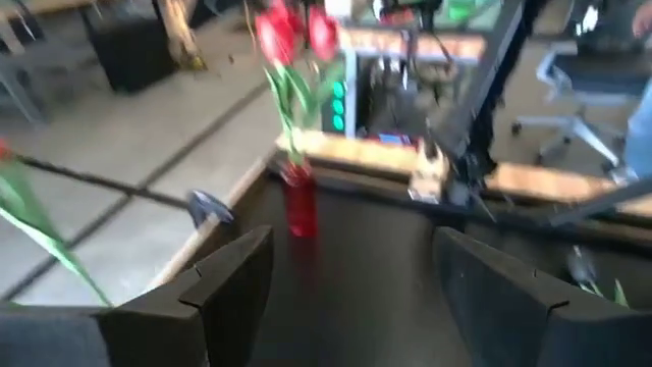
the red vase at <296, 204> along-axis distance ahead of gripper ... 370 millimeters
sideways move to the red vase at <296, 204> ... left: 59 millimeters
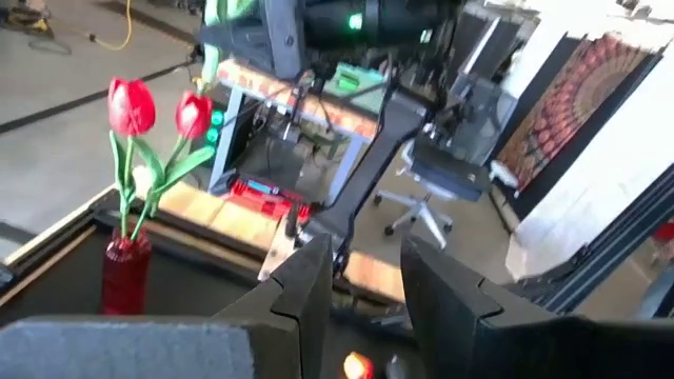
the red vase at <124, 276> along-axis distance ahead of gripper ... 258 millimeters
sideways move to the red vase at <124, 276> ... left: 275 millimeters
